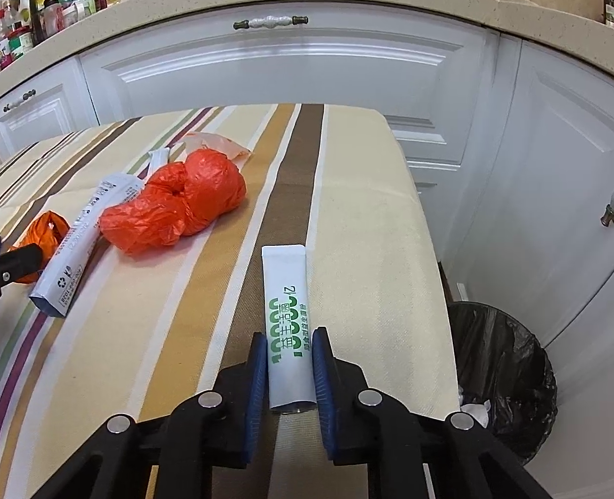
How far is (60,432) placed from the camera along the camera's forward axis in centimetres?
8.9

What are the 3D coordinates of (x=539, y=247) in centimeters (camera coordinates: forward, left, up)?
(38.5, -37.9, 1.0)

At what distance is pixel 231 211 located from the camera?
0.20m

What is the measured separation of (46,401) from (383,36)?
1.996 feet

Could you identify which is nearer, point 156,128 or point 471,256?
point 156,128

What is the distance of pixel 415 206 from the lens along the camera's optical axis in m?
0.21

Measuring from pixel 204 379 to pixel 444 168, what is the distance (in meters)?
0.64

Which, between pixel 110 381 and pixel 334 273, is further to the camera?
pixel 334 273

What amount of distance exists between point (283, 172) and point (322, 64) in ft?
1.12

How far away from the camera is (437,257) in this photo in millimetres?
797

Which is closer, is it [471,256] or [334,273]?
[334,273]

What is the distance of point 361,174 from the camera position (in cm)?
23.7

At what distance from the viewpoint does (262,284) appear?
15.7cm

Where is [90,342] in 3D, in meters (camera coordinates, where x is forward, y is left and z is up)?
(0.128, 0.117, -0.049)

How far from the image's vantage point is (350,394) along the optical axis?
0.257 ft

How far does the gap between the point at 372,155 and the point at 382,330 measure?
179mm

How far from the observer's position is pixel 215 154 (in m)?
0.17

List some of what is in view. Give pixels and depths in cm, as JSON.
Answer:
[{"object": "black liner", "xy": [502, 369], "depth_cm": 38.0}]
